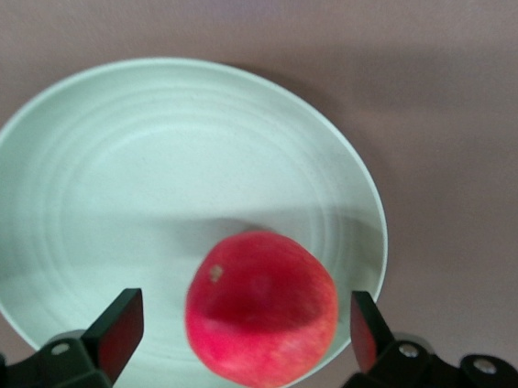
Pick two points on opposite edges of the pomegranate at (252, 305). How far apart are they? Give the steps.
Physical span ≈ 7.1 cm
Edges: (195, 277), (330, 344)
Span in pixels = √((330 - 195)² + (344 - 277)²) = 151 px
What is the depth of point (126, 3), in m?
0.177
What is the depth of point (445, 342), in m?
0.260
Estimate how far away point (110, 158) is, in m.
0.199
